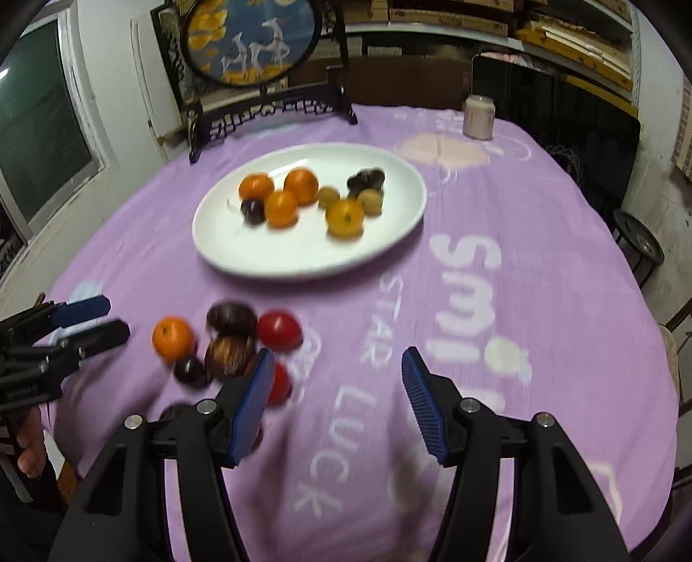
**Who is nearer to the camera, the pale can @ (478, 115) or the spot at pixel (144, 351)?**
The spot at pixel (144, 351).

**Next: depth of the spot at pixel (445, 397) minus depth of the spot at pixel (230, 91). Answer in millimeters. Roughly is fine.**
Roughly -992 millimeters.

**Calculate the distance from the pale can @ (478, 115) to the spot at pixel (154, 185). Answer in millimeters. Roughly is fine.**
Roughly 676 millimeters.

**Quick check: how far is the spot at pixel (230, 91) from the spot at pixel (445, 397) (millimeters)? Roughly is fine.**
Roughly 1569 millimeters.

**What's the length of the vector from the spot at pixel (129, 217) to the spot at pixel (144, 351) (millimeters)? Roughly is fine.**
Roughly 325 millimeters.

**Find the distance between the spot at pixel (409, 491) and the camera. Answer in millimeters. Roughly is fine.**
Roughly 119 millimeters.

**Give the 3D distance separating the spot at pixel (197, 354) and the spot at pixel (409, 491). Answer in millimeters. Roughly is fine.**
Roughly 184 millimeters.

